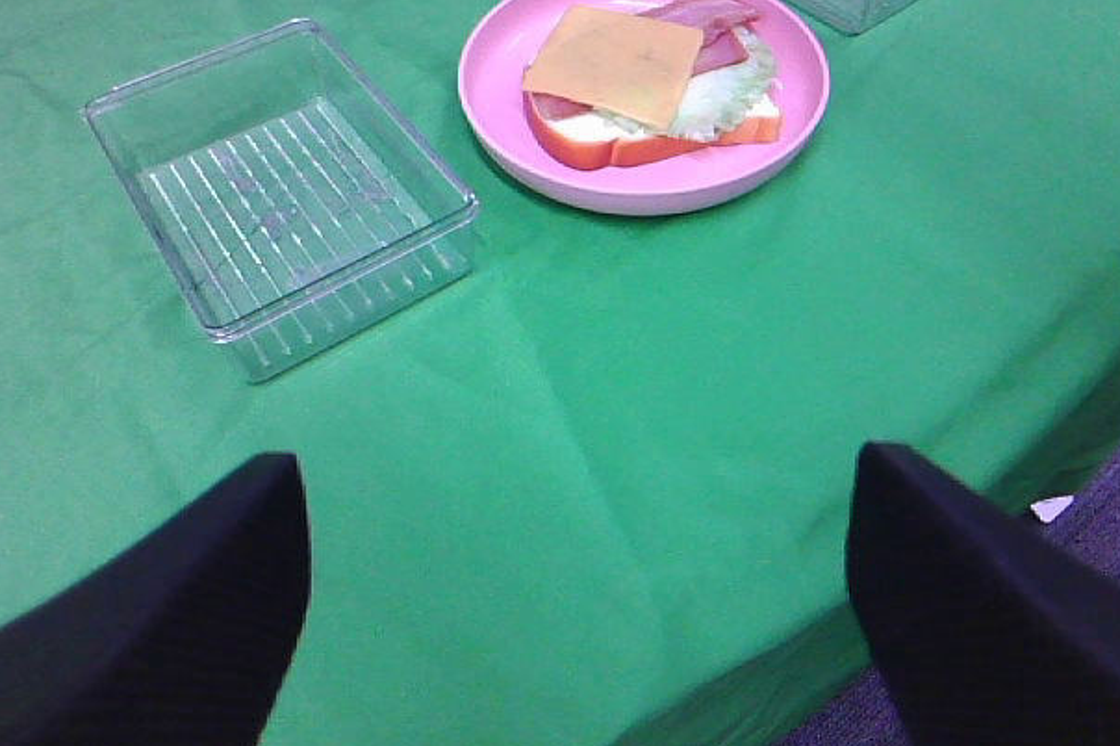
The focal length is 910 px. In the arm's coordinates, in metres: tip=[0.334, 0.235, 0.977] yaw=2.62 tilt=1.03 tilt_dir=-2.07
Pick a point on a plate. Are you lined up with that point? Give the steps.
Plate: pixel (696, 180)
Going straight down, the gripper lands: below the picture
Error right in the picture ≈ 0.066 m
Error up in the picture ≈ 0.297 m
Picture right, in the arm's axes = (cos(yaw), sin(yaw)) = (cos(2.62), sin(2.62)) = (-0.867, 0.498)
Picture up, in the arm's axes = (-sin(yaw), cos(yaw)) = (-0.498, -0.867)
Move = error right * picture right + error up * picture up = 0.066 * (-0.867, 0.498) + 0.297 * (-0.498, -0.867) = (-0.205, -0.225) m
Target = tip + move = (0.334, 0.235) + (-0.205, -0.225) = (0.129, 0.010) m
Length of the move = sqrt((-0.205)^2 + (-0.225)^2) = 0.304 m
Lined up (within 0.02 m)? 0.304 >= 0.02, so no
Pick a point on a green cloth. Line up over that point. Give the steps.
Green cloth: pixel (575, 468)
Going straight down, the gripper lands: below the picture
Error right in the picture ≈ 0.001 m
Error up in the picture ≈ 0.129 m
Picture right, in the arm's axes = (cos(yaw), sin(yaw)) = (cos(2.62), sin(2.62)) = (-0.867, 0.498)
Picture up, in the arm's axes = (-sin(yaw), cos(yaw)) = (-0.498, -0.867)
Move = error right * picture right + error up * picture up = 0.001 * (-0.867, 0.498) + 0.129 * (-0.498, -0.867) = (-0.065, -0.111) m
Target = tip + move = (0.334, 0.235) + (-0.065, -0.111) = (0.269, 0.124) m
Length of the move = sqrt((-0.065)^2 + (-0.111)^2) = 0.129 m
Already lined up (within 0.02 m)? 0.129 >= 0.02, so no
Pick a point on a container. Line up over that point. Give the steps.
Container: pixel (305, 218)
Going straight down, the gripper lands: below the picture
Error right in the picture ≈ -0.146 m
Error up in the picture ≈ 0.280 m
Picture right, in the arm's axes = (cos(yaw), sin(yaw)) = (cos(2.62), sin(2.62)) = (-0.867, 0.498)
Picture up, in the arm's axes = (-sin(yaw), cos(yaw)) = (-0.498, -0.867)
Move = error right * picture right + error up * picture up = -0.146 * (-0.867, 0.498) + 0.280 * (-0.498, -0.867) = (-0.013, -0.315) m
Target = tip + move = (0.334, 0.235) + (-0.013, -0.315) = (0.321, -0.080) m
Length of the move = sqrt((-0.013)^2 + (-0.315)^2) = 0.315 m
Already lined up (within 0.02 m)? 0.315 >= 0.02, so no
